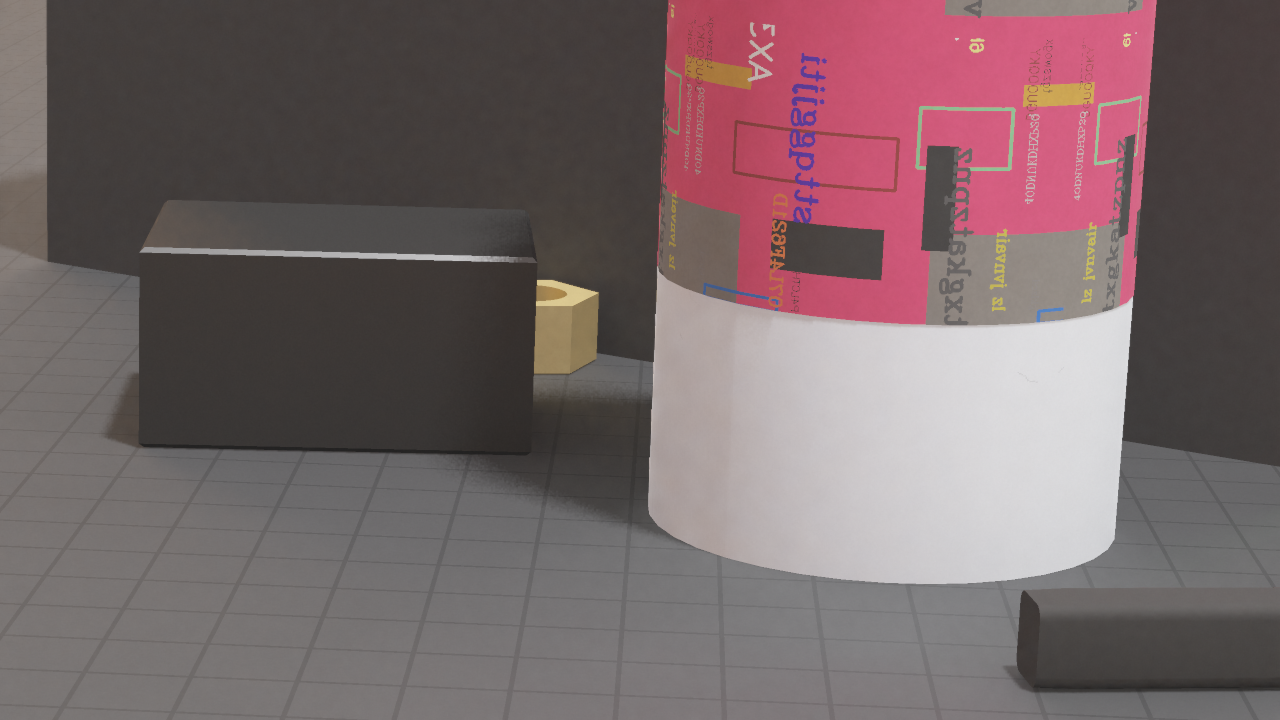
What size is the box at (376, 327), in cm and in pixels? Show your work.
Actual size ≈ 6.7 cm
Endpoints: (139, 323), (534, 331)
Size in the image = sqrt((534 - 139)^2 + (331 - 323)^2) = 395 px
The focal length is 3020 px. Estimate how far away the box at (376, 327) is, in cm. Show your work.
Distance from the camera = focal length * actual size / size in the image = 3020 * 6.7 / 395 = 51.2 cm
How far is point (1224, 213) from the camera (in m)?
0.533
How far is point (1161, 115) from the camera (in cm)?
53.6
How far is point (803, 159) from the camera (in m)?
0.446
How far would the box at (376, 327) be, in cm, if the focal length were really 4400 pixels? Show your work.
Distance from the camera = focal length * actual size / size in the image = 4400 * 6.7 / 395 = 74.6 cm
